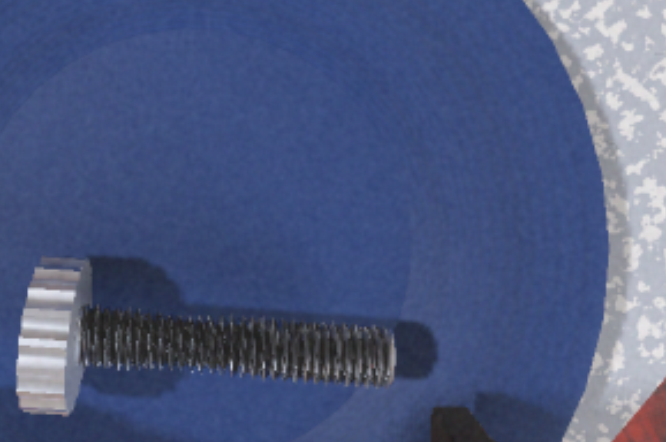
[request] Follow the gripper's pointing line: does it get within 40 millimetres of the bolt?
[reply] yep
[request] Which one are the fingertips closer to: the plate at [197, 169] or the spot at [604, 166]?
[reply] the plate
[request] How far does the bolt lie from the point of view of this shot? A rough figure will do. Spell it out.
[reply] one hundred forty-three millimetres
